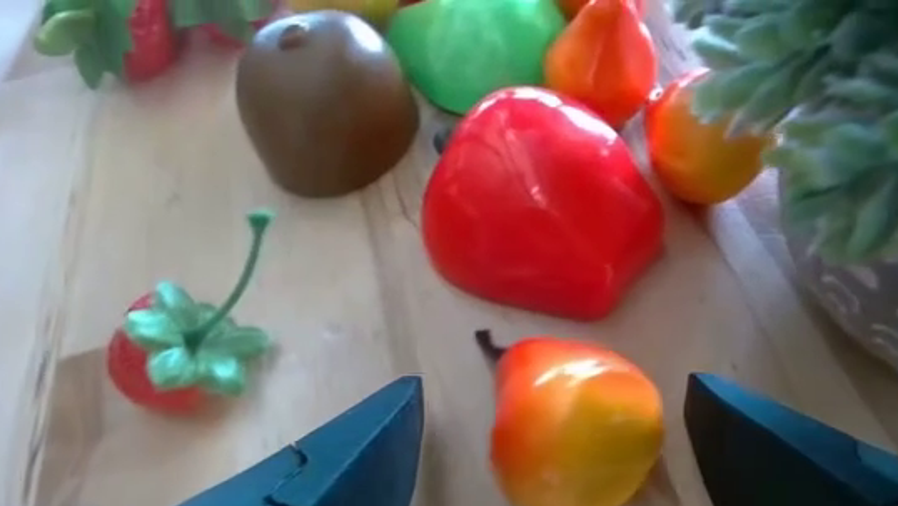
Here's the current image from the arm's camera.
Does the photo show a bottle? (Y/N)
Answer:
N
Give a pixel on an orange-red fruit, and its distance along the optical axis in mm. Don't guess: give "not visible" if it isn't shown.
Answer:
(576, 430), 85 mm
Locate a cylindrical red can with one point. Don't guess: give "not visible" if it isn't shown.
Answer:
not visible
